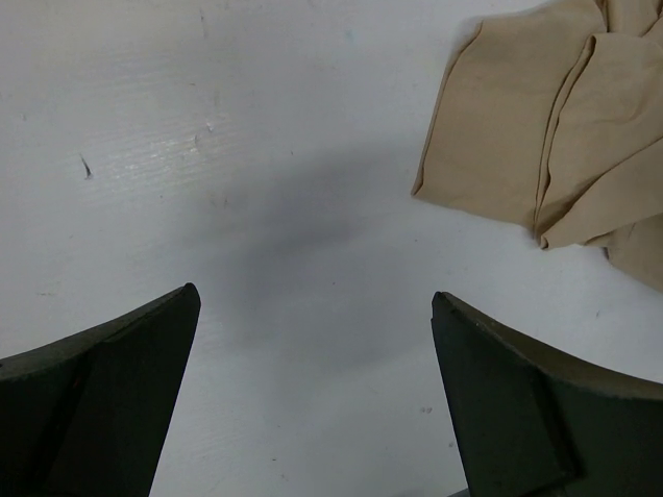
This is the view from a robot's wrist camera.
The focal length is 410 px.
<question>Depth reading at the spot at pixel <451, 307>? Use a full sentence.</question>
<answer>From the viewpoint of this photo, the spot at pixel <451, 307> is 0.127 m away.</answer>
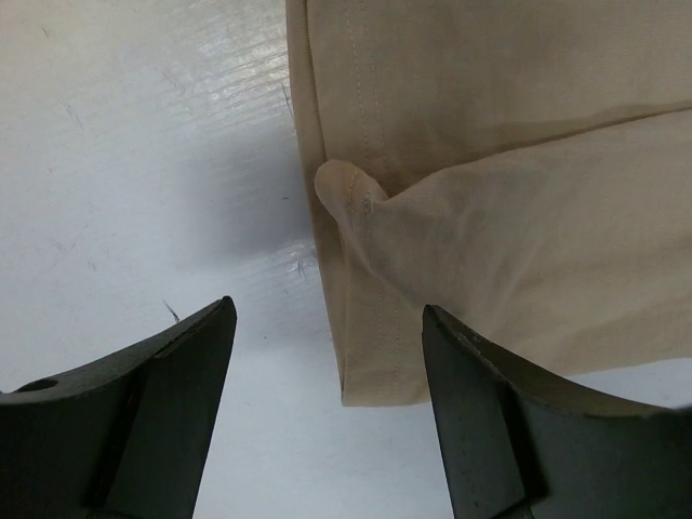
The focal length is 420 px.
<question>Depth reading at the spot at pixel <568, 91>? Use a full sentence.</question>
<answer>From the viewpoint of this photo, the spot at pixel <568, 91> is 0.149 m away.</answer>
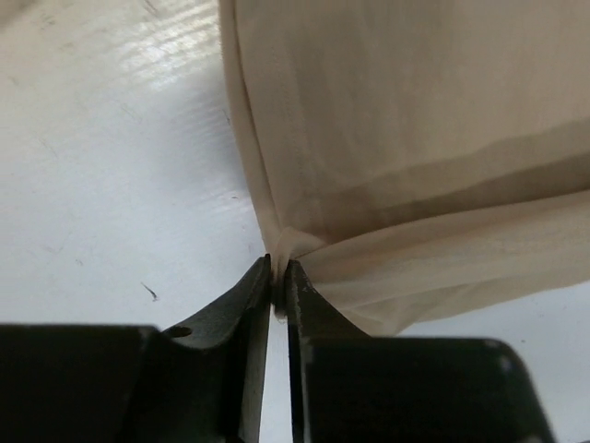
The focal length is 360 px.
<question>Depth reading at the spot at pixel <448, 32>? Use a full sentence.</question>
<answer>From the viewpoint of this photo, the spot at pixel <448, 32> is 0.142 m away.</answer>
